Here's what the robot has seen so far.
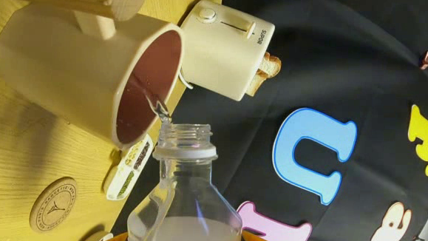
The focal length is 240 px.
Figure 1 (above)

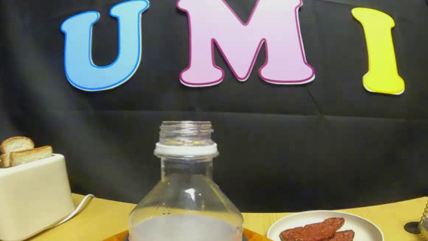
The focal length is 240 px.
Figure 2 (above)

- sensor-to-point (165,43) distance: 60.8cm
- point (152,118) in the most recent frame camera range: 62.0cm
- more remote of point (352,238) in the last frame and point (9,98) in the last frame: point (9,98) in the last frame
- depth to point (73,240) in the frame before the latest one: 29.1cm
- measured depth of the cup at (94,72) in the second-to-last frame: 8.2cm
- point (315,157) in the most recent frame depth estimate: 57.2cm
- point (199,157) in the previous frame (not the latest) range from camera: 11.1cm
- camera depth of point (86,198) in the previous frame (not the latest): 30.5cm
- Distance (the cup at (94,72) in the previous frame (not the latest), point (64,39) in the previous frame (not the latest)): 2.6cm
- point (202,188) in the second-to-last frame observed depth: 11.3cm
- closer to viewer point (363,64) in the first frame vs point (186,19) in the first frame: point (186,19) in the first frame
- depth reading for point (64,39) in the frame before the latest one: 8.3cm
